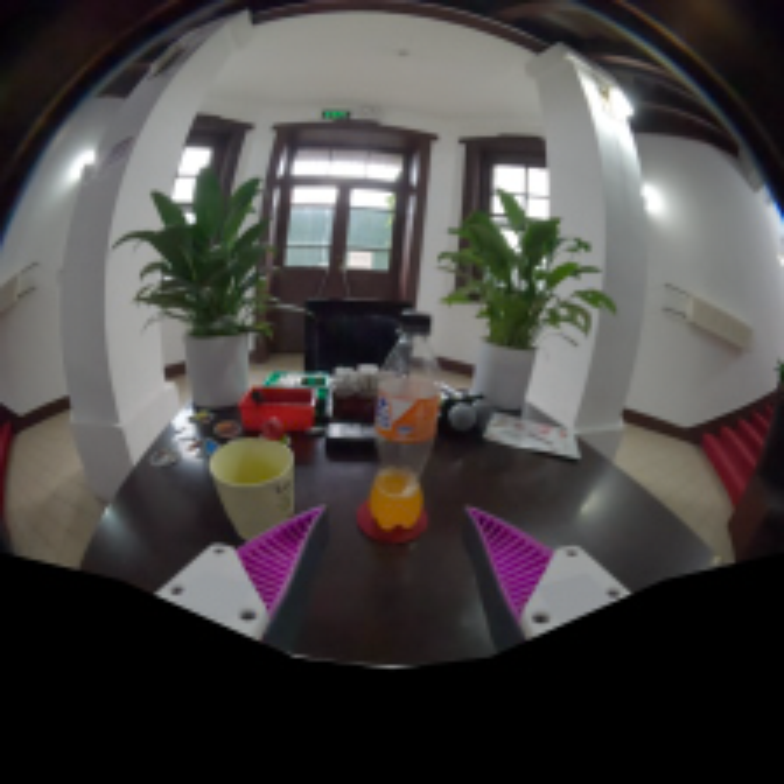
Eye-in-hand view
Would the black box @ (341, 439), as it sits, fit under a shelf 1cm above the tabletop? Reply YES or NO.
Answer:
NO.
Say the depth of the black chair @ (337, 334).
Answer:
About 111.7cm.
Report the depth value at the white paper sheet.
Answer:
About 59.2cm.
